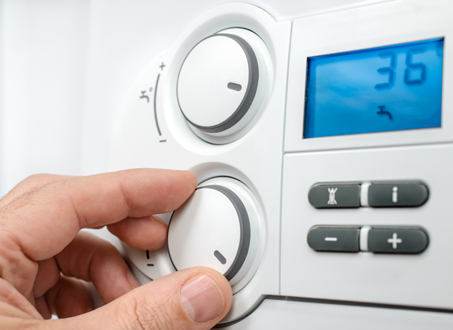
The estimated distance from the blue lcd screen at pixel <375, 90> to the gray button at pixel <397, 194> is 4.3cm.
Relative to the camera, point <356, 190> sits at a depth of 20.9cm.
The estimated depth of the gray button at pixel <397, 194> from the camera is 20.3cm.
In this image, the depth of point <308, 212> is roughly 21.9cm.
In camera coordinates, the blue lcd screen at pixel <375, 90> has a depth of 21.6cm.
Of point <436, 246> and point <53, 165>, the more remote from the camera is point <53, 165>.
